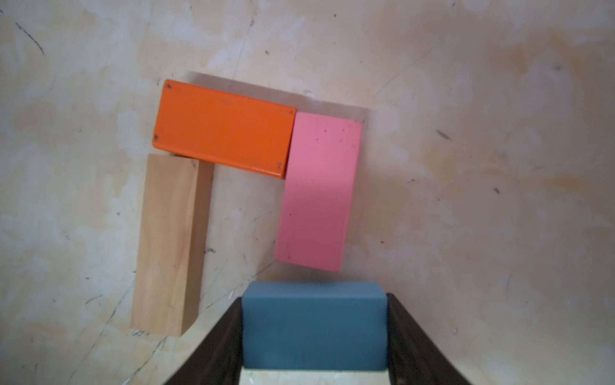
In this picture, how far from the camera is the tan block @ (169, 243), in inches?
3.8
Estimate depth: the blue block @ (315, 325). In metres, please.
0.081
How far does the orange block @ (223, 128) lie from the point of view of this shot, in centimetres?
9.4
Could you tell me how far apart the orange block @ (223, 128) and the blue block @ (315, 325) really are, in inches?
3.3
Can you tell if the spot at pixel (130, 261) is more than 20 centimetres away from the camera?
No
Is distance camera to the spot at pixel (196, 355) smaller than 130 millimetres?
Yes
